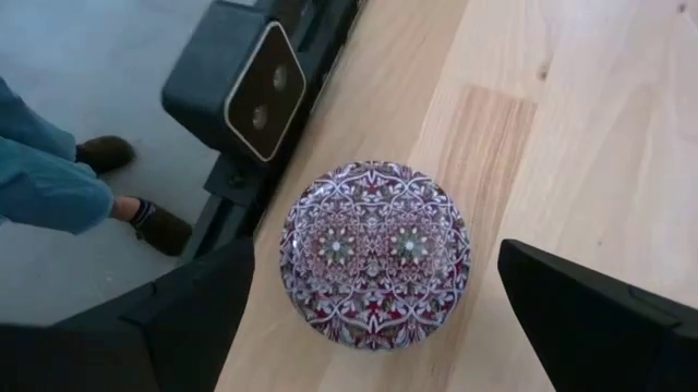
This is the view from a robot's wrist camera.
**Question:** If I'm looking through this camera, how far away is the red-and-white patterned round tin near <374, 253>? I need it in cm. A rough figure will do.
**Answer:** 11 cm

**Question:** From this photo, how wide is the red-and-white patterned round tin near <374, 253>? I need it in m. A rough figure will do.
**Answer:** 0.06 m

